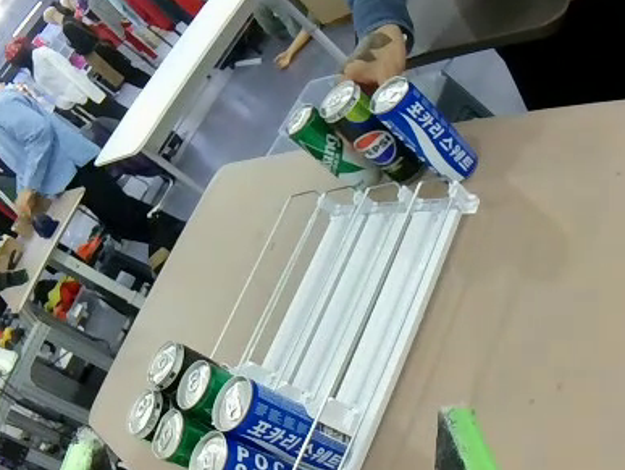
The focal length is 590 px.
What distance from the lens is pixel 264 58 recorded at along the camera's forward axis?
4264 millimetres

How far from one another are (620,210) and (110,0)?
4.314m

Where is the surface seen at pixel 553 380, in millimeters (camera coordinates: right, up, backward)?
(193, -114, -435)

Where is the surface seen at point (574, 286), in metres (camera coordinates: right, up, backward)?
(0.224, -0.042, -0.469)

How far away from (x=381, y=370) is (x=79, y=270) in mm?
2213

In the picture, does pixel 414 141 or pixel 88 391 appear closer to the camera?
pixel 414 141

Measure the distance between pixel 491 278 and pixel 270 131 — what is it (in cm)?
297.0

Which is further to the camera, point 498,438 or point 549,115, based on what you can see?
point 549,115

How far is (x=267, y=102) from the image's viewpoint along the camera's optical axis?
145.15 inches

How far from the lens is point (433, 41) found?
2.491 ft

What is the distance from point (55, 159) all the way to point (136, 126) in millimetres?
693

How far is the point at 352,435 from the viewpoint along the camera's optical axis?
543 mm

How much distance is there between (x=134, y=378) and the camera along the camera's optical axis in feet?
3.256

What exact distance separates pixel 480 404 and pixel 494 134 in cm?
31.8

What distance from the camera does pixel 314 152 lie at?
0.744 metres

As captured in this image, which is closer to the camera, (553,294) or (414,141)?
(553,294)

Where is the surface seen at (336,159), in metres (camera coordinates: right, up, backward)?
(0.030, 0.096, -0.741)

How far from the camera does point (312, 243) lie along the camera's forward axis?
800mm

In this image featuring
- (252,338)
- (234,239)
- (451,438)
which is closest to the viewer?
(451,438)

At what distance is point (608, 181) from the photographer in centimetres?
49.7

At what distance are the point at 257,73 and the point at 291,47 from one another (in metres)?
0.506

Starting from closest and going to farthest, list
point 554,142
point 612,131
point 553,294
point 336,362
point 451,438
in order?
point 451,438 → point 553,294 → point 612,131 → point 554,142 → point 336,362

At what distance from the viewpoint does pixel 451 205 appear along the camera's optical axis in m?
0.619
